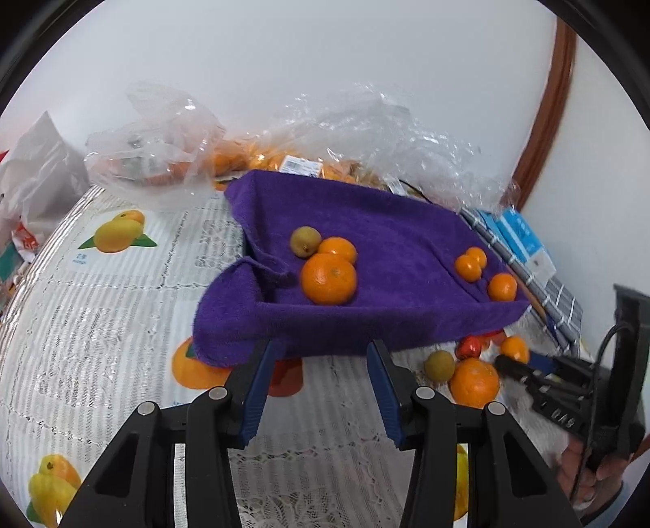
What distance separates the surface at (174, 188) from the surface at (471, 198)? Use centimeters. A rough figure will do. roughly 59 centimeters
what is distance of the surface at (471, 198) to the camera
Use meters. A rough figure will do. roughly 0.49 meters
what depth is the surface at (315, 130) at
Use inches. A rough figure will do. roughly 14 inches
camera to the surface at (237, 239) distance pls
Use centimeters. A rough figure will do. roughly 22 centimeters
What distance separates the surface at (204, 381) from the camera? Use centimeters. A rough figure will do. roughly 13 centimeters
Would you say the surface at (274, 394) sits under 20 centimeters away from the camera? yes
